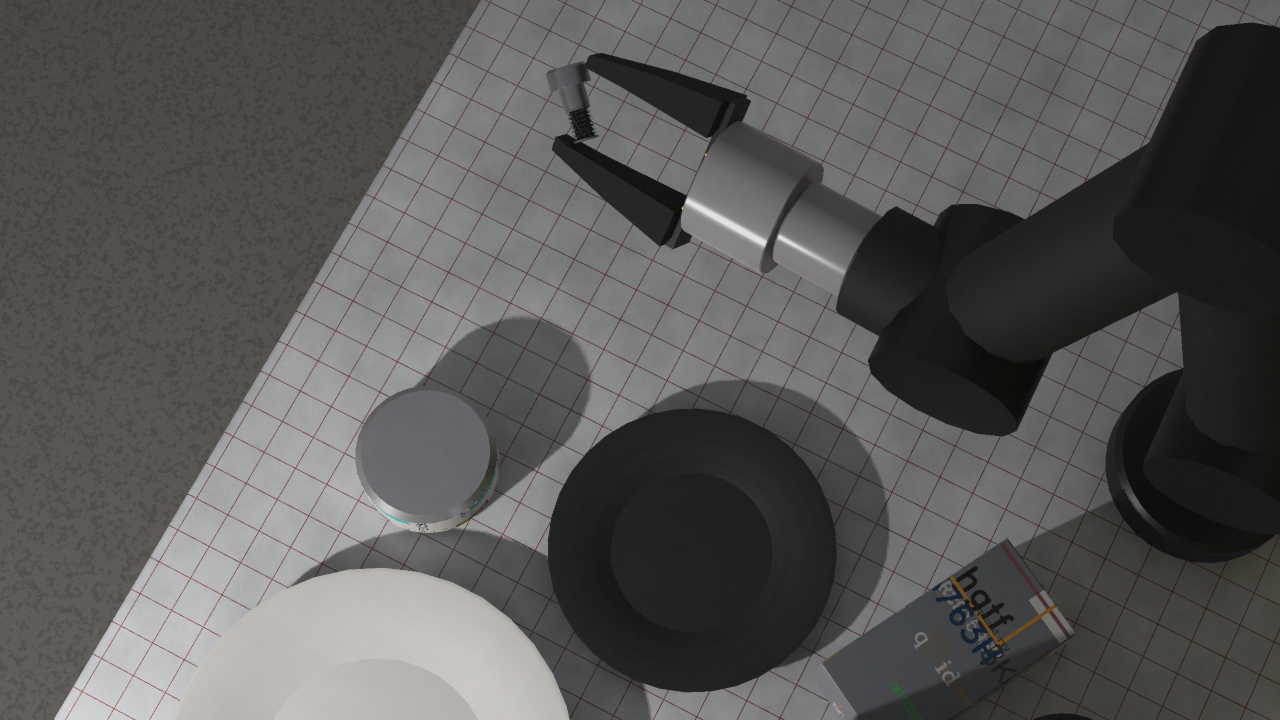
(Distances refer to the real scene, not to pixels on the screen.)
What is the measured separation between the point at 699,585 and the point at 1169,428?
29.3 centimetres

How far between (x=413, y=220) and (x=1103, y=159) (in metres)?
0.442

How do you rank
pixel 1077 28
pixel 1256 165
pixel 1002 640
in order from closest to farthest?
1. pixel 1256 165
2. pixel 1002 640
3. pixel 1077 28

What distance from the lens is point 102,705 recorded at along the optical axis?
4.199ft

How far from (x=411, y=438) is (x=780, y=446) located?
0.731 ft

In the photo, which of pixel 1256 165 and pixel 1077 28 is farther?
pixel 1077 28

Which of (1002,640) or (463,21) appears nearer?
(1002,640)

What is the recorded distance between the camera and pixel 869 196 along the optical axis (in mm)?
1375

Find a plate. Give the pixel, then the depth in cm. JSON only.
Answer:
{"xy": [692, 550], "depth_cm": 130.4}

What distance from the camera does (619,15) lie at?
1.411 m

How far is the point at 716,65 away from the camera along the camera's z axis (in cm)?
140.1

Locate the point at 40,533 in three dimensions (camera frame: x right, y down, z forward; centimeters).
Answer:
(-56.1, 16.2, 202.3)

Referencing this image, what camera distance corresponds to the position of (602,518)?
1.305m

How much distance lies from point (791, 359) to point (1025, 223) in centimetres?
28.4

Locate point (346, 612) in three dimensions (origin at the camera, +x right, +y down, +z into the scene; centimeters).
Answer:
(-17.4, 15.0, 128.1)

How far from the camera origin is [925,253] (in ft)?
3.824

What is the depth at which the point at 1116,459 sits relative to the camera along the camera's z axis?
1.292 meters

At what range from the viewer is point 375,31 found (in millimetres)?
2173

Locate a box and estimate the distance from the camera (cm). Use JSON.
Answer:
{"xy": [948, 645], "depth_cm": 123.4}
